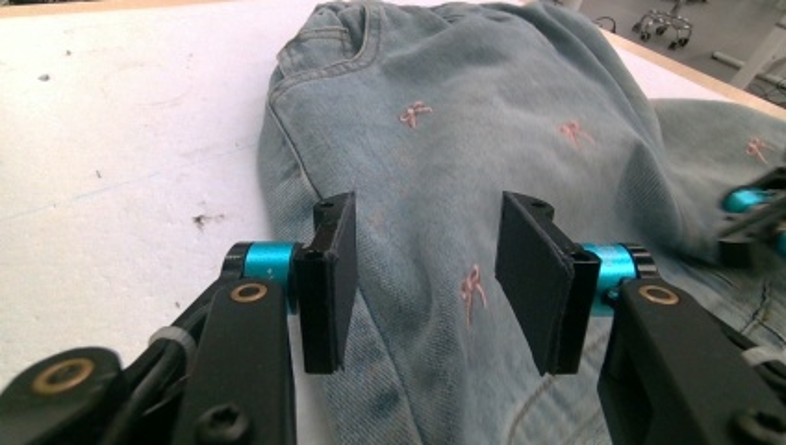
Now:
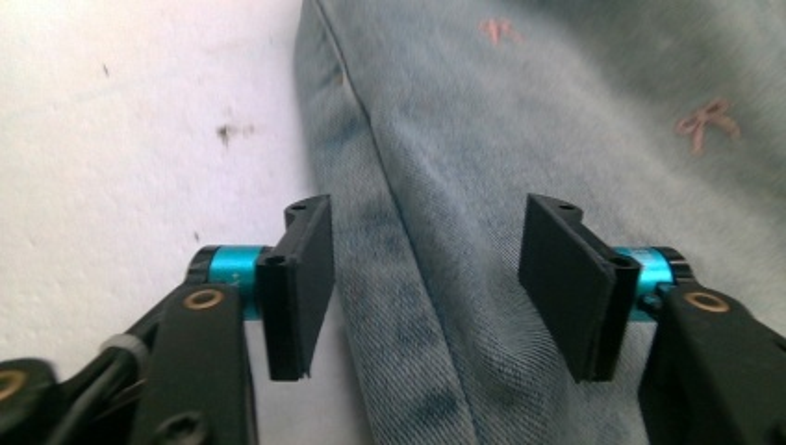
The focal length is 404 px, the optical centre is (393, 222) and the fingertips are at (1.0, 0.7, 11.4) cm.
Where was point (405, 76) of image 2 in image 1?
[349, 169]
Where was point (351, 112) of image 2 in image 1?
[309, 197]
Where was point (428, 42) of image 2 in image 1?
[363, 142]
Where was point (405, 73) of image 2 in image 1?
[349, 167]
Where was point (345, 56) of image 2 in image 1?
[301, 156]
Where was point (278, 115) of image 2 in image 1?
[245, 204]
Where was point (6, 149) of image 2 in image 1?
[12, 242]
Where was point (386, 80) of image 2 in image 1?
[336, 173]
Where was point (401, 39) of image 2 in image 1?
[343, 143]
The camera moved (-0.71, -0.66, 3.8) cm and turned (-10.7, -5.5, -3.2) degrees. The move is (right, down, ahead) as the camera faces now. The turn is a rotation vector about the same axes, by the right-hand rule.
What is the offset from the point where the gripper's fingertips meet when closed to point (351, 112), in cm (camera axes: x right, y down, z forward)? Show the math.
Match in image 1: (309, 197)
Lens distortion: small
Without the rotation = (309, 197) rotated by (10.7, 5.5, 3.2) degrees = (351, 117)
Shift in y = 117 - 112 = 5 px, too small to triangulate
Depth by eye ~ 14.1 cm
Right of the camera = (x - centre x) * depth / focal length = (351 - 393) * 14.1 / 404 = -1.5 cm
Down from the camera = (y - centre y) * depth / focal length = (112 - 222) * 14.1 / 404 = -3.8 cm
From the fingertips = (right, down, depth) - fingertips = (-1.5, -3.8, 14.1) - (1.0, 0.7, 11.4) = (-2.5, -4.5, 2.7) cm
If I closed now, would that point be between the fingertips? no
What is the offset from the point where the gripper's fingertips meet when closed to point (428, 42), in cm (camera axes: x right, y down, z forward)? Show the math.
Match in image 1: (363, 142)
Lens distortion: small
Without the rotation = (363, 142) rotated by (10.7, 5.5, 3.2) degrees = (408, 59)
Shift in x = 408 - 428 = -20 px
Pixels from centre = 408 - 393 = 15 px
Depth = (focal length * move right - pixels from centre * move ahead) / shift = (404 * (-0.71) - 15 * 3.8) / (-20) = (-286.84 - 57) / (-20) = -343.84 / (-20) = 17.2 cm
Right of the camera = (x - centre x) * depth / focal length = (428 - 393) * 17.2 / 404 = 1.5 cm
Down from the camera = (y - centre y) * depth / focal length = (42 - 222) * 17.2 / 404 = -7.7 cm
From the fingertips = (right, down, depth) - fingertips = (1.5, -7.7, 17.2) - (1.0, 0.7, 11.4) = (0.5, -8.4, 5.8) cm
If I closed now, would that point be between the fingertips? no
